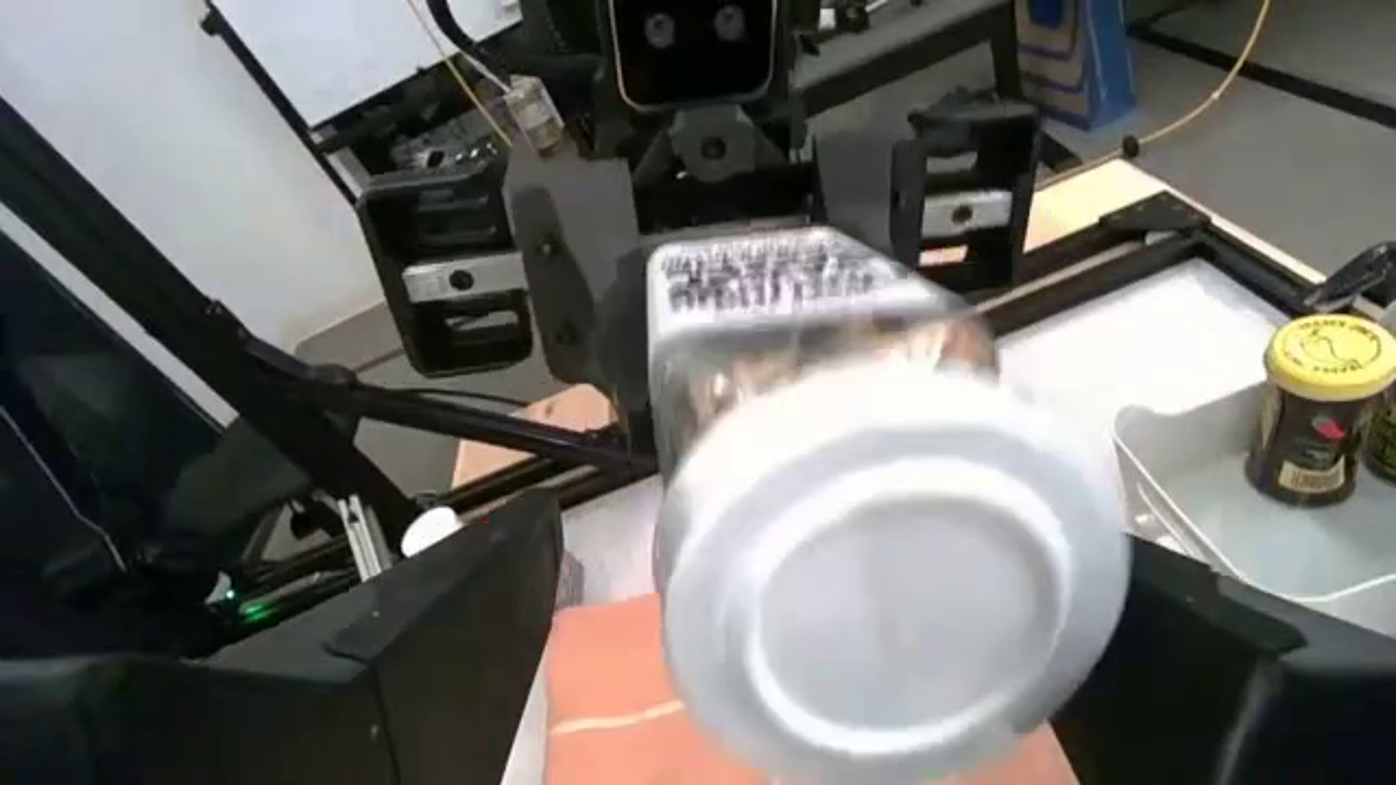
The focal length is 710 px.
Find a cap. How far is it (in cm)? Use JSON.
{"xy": [895, 548], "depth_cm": 6.4}
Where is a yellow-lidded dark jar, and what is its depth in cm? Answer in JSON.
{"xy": [1331, 356], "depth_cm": 34.3}
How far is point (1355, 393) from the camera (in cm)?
33.6
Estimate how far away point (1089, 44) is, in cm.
216.1
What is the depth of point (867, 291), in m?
0.094
